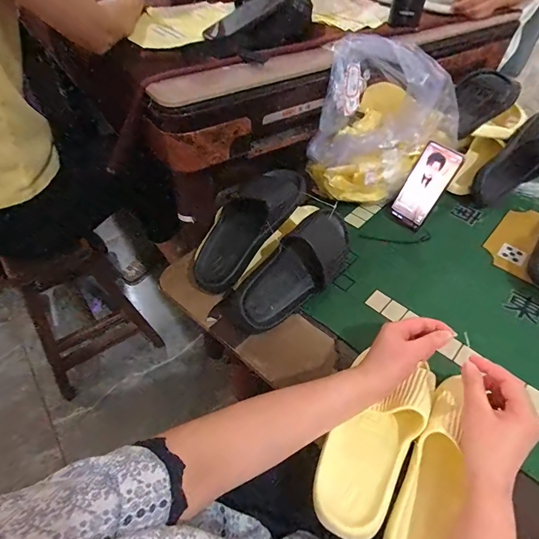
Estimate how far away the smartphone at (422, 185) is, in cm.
69.1
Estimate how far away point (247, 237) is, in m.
0.569
